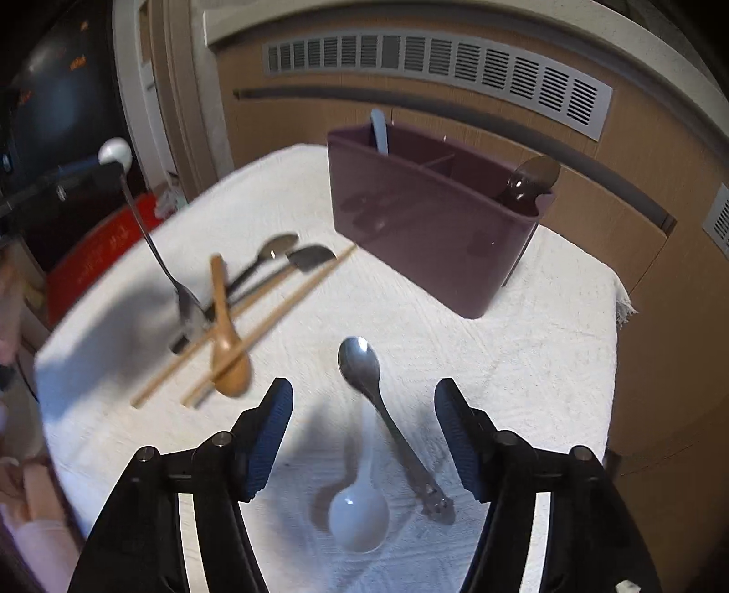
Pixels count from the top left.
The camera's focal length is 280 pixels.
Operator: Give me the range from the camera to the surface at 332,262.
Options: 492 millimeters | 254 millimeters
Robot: 254 millimeters
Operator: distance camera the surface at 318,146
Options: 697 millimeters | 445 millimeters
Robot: 445 millimeters
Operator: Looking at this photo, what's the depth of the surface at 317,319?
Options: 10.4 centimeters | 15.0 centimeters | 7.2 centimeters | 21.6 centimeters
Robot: 21.6 centimeters
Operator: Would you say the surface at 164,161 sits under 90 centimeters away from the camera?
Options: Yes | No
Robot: No
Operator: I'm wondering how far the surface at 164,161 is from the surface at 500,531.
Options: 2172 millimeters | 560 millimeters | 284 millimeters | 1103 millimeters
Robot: 2172 millimeters
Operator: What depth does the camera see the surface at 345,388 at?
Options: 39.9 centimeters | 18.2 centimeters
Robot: 18.2 centimeters
